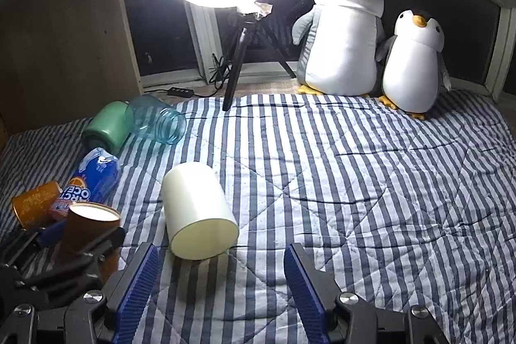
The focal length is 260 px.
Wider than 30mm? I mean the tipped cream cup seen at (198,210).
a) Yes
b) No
a
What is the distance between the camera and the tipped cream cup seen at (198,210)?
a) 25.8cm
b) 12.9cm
a
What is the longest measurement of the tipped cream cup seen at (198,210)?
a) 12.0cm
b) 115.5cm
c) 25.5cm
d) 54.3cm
a
